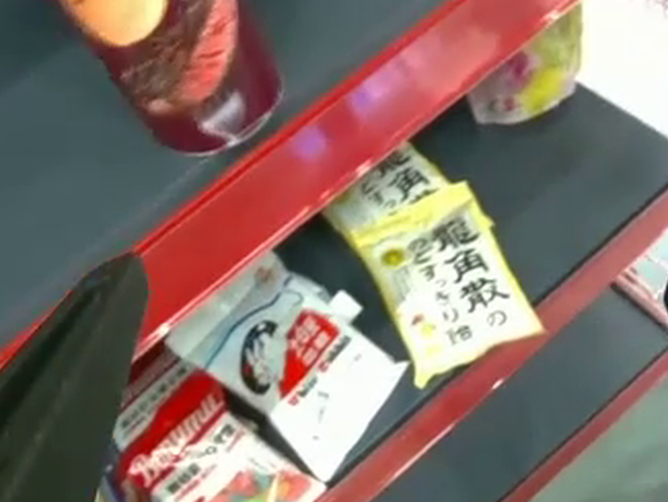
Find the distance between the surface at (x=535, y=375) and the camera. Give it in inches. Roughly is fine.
Approx. 41 in.
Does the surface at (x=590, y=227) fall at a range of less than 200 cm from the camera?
Yep.
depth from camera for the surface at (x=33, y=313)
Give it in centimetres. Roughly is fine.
Approx. 28 cm.
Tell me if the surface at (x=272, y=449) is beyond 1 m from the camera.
Nope.
